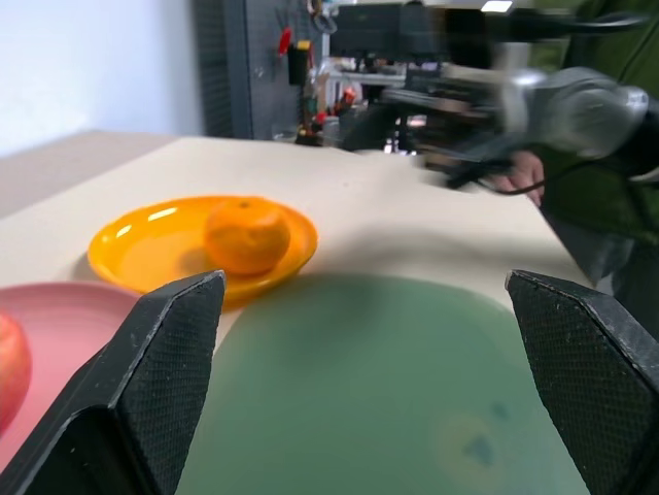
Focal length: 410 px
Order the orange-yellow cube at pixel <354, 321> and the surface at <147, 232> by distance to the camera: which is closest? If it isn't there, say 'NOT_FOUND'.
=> NOT_FOUND
